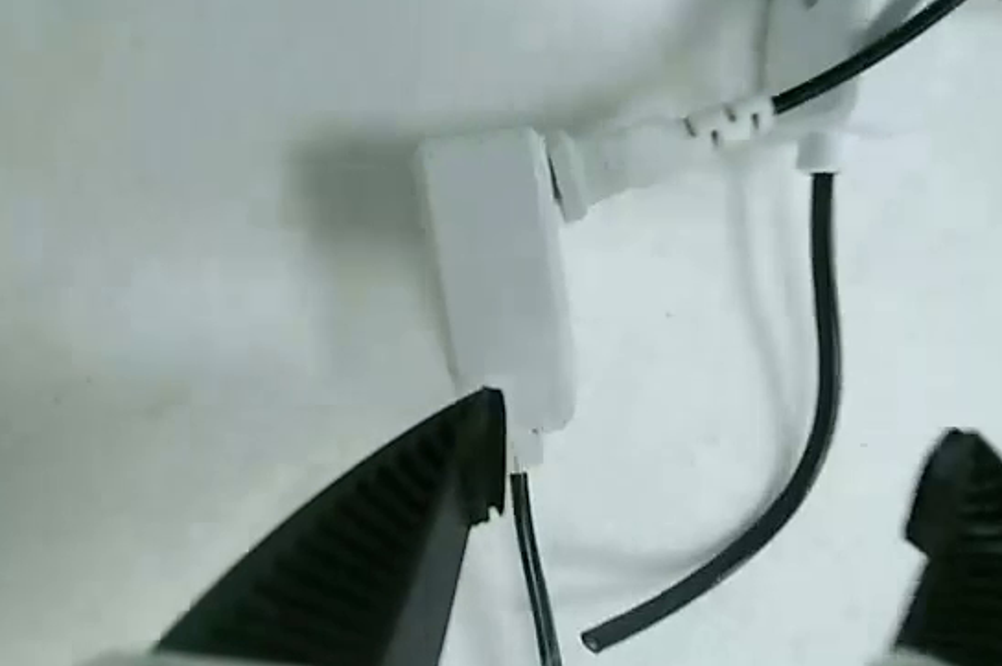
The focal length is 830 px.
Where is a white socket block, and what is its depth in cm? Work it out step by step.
Location: (498, 291)
Edges: (481, 136), (534, 465)
Span in the image = sqrt((534 - 481)^2 + (465 - 136)^2) = 333 px
Real span: about 6.6 cm
Distance from the camera = focal length * real span / span in the image = 830 * 6.6 / 333 = 16.5 cm
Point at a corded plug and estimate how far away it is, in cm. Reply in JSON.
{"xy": [634, 155], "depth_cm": 16.5}
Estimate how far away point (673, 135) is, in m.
0.166
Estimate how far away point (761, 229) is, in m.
0.176
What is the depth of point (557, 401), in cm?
16.6
